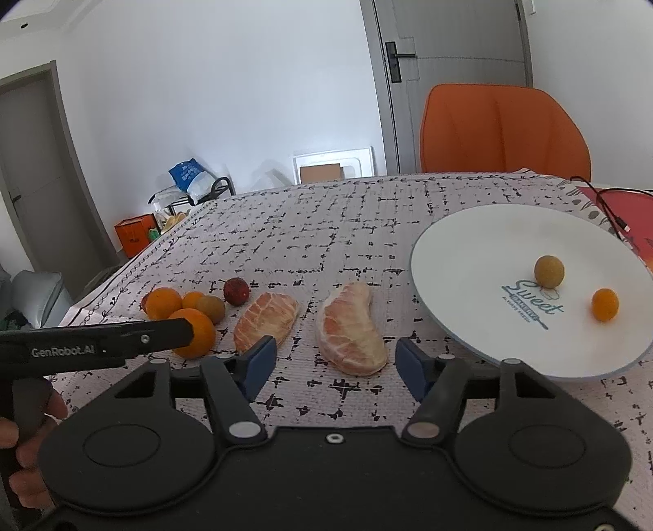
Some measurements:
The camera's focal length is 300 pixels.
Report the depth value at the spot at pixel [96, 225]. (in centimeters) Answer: Roughly 207.0 cm
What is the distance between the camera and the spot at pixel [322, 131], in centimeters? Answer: Roughly 162.3 cm
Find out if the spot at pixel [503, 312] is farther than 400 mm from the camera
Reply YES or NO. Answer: NO
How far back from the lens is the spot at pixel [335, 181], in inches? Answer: Roughly 20.6 in
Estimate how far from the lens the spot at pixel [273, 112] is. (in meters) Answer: Roughly 1.598 m
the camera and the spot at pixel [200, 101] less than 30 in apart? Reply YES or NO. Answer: NO
